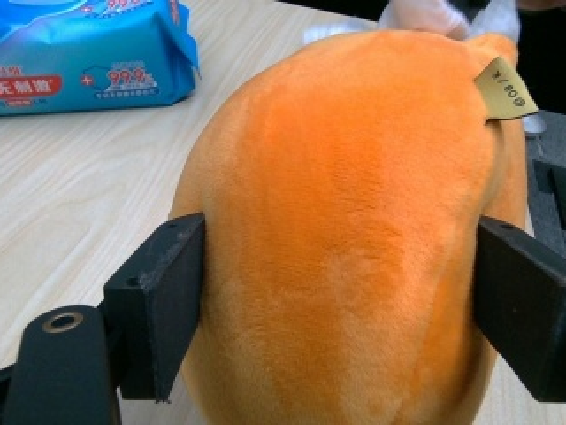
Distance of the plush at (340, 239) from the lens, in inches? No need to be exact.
3 in
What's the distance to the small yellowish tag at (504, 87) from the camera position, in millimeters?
83 mm
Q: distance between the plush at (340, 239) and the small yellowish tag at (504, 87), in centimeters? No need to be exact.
5 cm
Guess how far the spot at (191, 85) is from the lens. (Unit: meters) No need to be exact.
0.27 m
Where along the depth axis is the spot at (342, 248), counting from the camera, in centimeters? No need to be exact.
7 cm
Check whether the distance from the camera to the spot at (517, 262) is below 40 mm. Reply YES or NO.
NO
